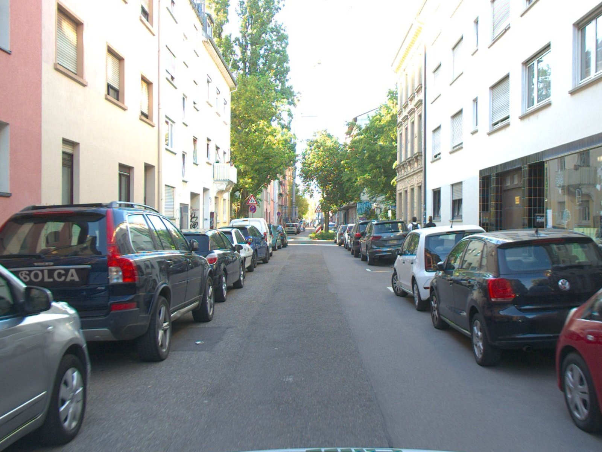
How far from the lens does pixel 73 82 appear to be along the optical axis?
15.7m

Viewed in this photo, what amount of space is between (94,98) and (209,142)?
65.5 ft

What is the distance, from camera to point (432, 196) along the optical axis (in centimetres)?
2942

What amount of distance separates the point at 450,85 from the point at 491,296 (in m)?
20.3

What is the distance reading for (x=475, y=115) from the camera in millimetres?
21857

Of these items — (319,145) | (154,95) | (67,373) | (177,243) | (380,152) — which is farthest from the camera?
(319,145)

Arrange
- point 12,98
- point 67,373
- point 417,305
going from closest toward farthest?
point 67,373 → point 417,305 → point 12,98

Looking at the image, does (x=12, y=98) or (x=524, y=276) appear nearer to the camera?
(x=524, y=276)

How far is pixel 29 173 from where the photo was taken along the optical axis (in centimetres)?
1309

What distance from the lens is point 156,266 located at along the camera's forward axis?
674cm

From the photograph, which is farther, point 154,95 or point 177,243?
point 154,95

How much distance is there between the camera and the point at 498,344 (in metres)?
6.61

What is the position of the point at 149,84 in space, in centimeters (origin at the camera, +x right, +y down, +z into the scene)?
(-570, -510, 2314)

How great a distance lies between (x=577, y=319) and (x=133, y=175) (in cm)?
1757

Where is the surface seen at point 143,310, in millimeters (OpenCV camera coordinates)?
(-1658, 848, 6479)

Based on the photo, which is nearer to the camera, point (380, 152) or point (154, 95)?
point (154, 95)

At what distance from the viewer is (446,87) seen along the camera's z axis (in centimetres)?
2634

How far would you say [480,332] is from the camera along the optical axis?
7056 mm

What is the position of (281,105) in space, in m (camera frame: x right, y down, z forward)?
(-1.88, -10.98, 58.25)

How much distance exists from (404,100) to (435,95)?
9.43m

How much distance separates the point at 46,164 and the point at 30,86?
69.5 inches

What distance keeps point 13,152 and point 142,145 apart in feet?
30.8

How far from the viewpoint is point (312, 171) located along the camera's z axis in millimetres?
60339
